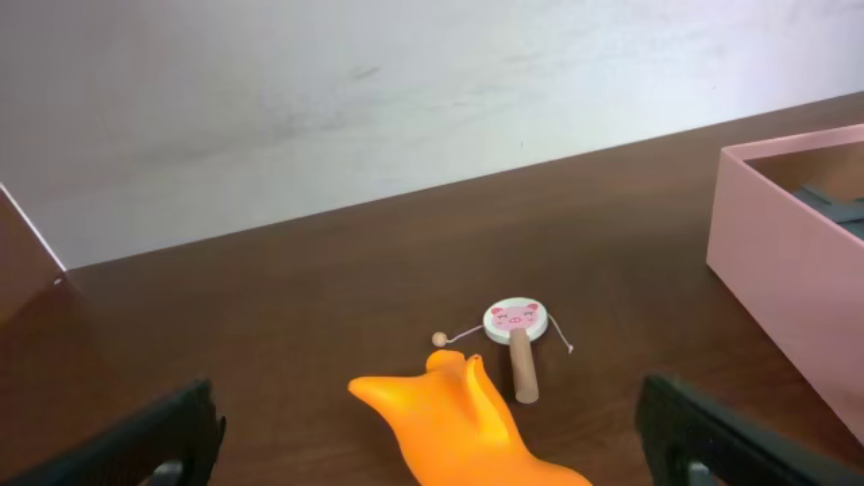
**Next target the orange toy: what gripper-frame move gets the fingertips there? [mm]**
right by 5 mm, then down by 103 mm, then forward by 95 mm

